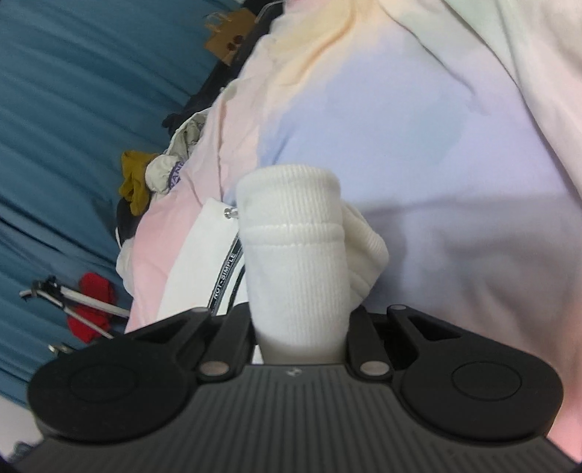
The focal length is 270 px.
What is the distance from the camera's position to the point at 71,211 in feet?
3.79

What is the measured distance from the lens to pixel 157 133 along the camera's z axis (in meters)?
1.31

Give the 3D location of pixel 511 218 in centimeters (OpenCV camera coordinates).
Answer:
(10.0, -0.7, 9.6)

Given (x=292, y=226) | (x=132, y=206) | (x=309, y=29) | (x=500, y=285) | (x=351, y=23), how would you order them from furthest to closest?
1. (x=132, y=206)
2. (x=309, y=29)
3. (x=351, y=23)
4. (x=500, y=285)
5. (x=292, y=226)

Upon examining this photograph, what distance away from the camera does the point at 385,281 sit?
0.459 feet

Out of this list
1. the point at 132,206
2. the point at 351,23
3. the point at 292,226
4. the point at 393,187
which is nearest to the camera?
the point at 292,226

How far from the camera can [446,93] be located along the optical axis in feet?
0.44

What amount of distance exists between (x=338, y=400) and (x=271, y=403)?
0.01 metres

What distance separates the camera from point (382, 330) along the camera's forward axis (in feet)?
0.28

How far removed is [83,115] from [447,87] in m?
1.63

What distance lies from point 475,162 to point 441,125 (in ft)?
0.11

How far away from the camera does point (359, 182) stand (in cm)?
16.7

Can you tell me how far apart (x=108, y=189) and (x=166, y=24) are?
3.270 ft

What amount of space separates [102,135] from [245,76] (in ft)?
4.05

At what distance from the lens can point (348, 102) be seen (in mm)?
195

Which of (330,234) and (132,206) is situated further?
(132,206)

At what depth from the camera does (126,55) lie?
1063 mm

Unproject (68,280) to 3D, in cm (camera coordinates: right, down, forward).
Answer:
(-127.6, 26.5, 118.4)

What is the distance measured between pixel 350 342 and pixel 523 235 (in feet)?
0.31

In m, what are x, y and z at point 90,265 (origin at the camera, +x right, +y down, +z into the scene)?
(-1.139, 0.177, 1.264)

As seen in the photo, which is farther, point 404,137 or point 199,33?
point 199,33

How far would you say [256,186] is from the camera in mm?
74

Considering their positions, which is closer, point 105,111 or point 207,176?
point 207,176
